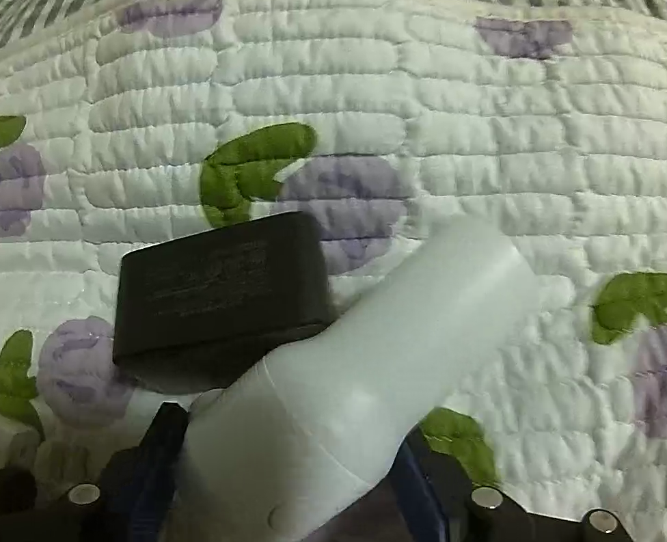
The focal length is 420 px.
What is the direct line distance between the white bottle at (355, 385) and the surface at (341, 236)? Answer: Close to 67 millimeters.
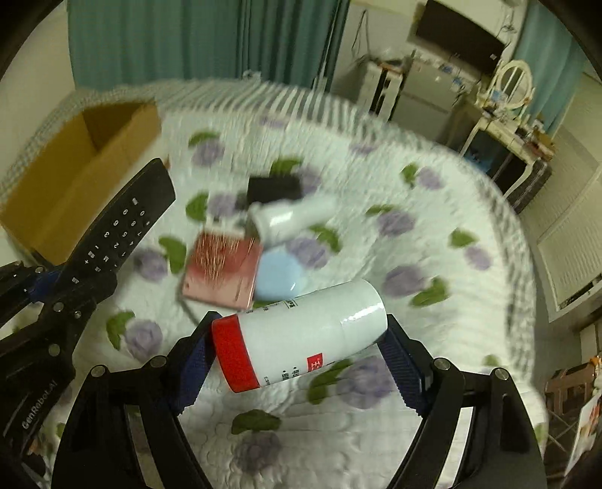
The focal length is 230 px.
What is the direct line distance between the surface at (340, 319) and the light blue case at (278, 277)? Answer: Close to 135 millimeters.
